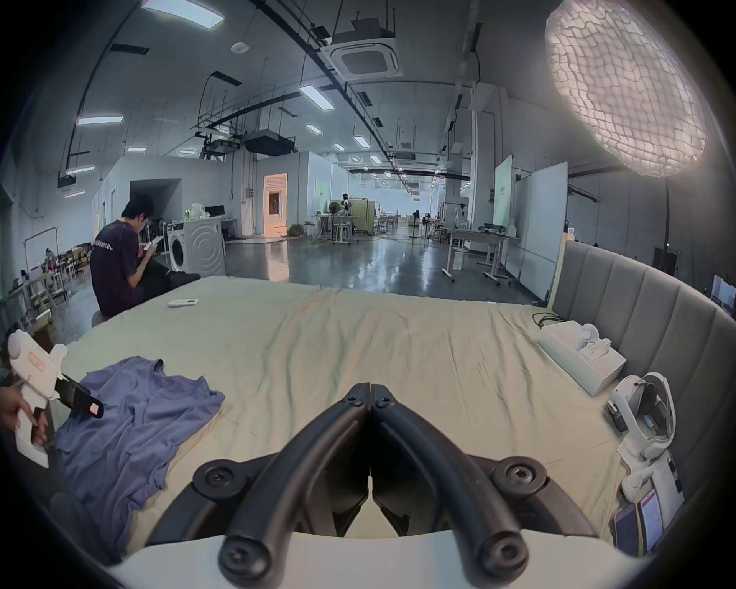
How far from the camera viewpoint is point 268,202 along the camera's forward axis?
272.60 inches

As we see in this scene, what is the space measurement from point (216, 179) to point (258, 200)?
1829 mm

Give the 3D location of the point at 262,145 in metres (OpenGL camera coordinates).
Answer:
(-3.347, 4.780, -5.386)

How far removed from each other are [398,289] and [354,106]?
4.916m

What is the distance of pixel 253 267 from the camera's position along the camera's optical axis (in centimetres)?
353.1

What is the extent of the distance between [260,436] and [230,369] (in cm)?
21.2

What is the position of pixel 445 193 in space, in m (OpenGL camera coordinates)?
(2.533, 3.304, -6.375)

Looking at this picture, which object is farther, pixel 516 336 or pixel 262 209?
pixel 262 209

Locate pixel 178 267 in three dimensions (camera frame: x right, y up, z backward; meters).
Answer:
(-2.399, 0.344, -2.078)

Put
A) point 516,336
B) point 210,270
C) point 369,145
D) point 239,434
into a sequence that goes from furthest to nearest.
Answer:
point 369,145
point 210,270
point 516,336
point 239,434

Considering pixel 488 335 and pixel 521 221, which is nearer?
pixel 488 335

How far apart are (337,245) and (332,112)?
14.682 feet

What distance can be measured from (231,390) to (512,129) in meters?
7.500

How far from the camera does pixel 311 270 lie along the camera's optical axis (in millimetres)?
3368

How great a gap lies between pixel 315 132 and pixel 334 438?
842.5 cm

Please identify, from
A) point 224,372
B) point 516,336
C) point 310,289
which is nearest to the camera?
point 224,372

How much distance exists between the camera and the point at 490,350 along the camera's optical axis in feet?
1.846

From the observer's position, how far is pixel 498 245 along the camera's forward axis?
10.078 ft

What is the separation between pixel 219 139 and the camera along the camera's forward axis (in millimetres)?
4791

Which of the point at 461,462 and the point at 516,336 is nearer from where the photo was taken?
the point at 461,462

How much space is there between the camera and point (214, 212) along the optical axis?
19.540 ft

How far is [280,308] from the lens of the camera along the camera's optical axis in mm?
772

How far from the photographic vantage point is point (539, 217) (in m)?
2.352
